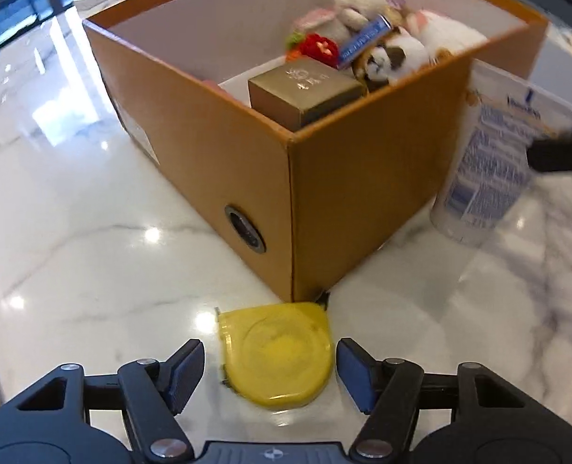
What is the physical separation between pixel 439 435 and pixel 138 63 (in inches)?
6.97

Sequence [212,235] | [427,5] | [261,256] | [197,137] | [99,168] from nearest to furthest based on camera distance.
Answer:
[197,137] → [261,256] → [212,235] → [99,168] → [427,5]

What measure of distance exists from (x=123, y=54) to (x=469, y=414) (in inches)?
7.82

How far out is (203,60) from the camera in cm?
26.4

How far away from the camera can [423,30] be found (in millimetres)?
256

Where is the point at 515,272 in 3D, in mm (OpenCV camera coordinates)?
(148, 22, 189)

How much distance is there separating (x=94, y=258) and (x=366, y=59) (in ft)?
0.806

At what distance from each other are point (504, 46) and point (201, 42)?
220mm

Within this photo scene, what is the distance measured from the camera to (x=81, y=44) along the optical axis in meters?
0.430

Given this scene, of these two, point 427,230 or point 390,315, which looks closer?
point 390,315

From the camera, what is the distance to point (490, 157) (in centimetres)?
15.0

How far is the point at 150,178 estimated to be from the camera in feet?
0.783

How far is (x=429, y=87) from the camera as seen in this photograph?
0.115 meters

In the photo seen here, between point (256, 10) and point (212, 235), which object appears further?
point (256, 10)

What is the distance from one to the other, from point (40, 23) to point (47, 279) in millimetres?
2548

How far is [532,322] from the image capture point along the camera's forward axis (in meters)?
0.170

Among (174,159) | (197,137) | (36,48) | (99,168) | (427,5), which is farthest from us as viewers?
(36,48)

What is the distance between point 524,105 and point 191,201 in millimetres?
191

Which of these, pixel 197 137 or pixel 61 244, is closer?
pixel 197 137

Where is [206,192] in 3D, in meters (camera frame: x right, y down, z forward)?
(-0.040, -0.021, 0.173)

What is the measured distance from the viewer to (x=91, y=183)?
241 mm

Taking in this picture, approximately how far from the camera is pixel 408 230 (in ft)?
0.679

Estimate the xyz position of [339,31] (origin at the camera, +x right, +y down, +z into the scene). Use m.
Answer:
(0.050, -0.183, 0.277)
